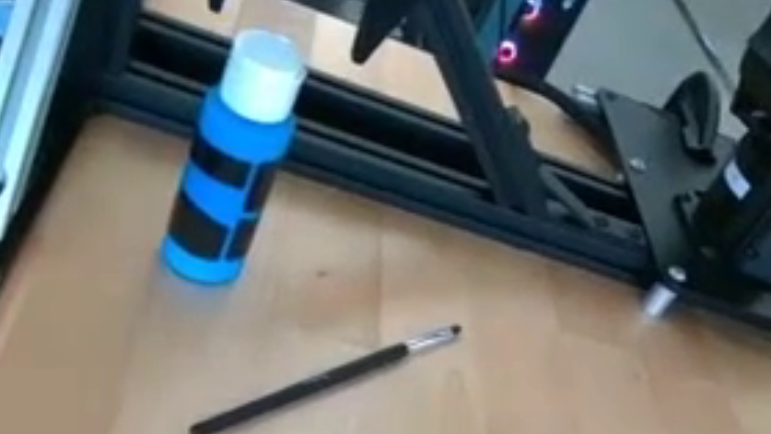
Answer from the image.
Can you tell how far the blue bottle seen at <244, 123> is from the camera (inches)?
Its depth is about 12.4 in.

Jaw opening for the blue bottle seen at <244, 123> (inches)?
Maybe 1.2 in.

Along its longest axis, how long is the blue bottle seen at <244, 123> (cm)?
10.0 cm, roughly.

